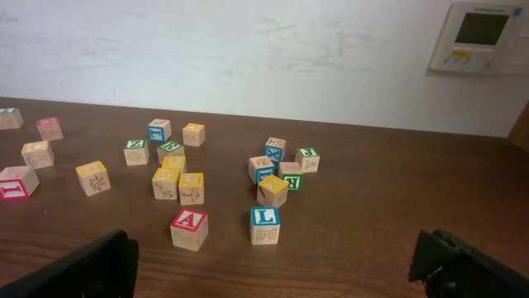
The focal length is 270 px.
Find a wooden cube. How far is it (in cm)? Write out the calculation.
Position in the image: (190, 230)
Opposite edges: (184, 247), (193, 210)
Apparent size = √((193 - 184)² + (247 - 210)²) = 38 px
True size ≈ 4.0 cm
Depth = focal length × true size / apparent size = 270 × 4.0 / 38 = 28.4 cm
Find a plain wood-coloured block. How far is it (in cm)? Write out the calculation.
Position in the image: (37, 153)
Opposite edges: (35, 142), (40, 167)
Apparent size = √((40 - 35)² + (167 - 142)²) = 25 px
True size ≈ 3.7 cm
Depth = focal length × true size / apparent size = 270 × 3.7 / 25 = 40.0 cm
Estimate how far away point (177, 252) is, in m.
0.289
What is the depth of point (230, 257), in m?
0.287
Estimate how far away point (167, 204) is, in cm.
35.3
